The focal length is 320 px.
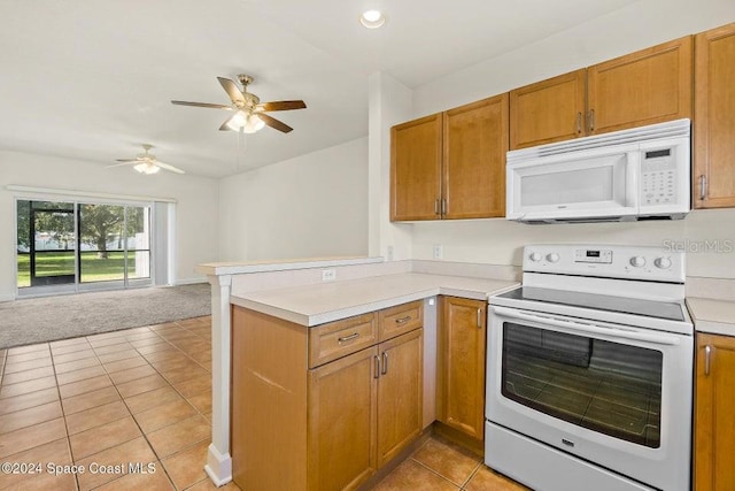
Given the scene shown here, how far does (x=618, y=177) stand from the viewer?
1.65 meters

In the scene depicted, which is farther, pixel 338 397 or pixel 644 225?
pixel 644 225

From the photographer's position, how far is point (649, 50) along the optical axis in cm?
162

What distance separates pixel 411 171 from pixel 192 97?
101 inches

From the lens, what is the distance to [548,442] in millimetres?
1557

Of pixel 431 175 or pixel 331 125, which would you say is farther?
pixel 331 125

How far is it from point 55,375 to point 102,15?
2.88 metres

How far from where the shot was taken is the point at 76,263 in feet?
20.6

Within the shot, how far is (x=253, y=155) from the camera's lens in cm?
591

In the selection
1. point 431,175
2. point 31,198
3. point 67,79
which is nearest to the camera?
point 431,175

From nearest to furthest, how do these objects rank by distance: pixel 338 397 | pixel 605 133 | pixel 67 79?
pixel 338 397
pixel 605 133
pixel 67 79

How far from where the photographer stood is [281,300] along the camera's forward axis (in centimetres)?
149

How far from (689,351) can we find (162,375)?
3.50 meters

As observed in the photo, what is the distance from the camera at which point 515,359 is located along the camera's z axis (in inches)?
65.7

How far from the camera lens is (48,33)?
236 cm

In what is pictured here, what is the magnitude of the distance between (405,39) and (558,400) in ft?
7.93

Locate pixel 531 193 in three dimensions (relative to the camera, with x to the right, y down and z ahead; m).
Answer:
(0.99, -0.31, 1.94)

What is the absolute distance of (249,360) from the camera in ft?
5.02

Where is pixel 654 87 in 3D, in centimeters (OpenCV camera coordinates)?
(142, -78, 160)

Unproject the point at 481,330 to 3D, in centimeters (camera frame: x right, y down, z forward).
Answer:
(64, 47, 180)

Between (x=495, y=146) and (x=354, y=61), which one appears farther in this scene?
(x=354, y=61)

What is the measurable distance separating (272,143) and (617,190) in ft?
15.3

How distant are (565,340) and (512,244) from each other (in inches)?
36.9
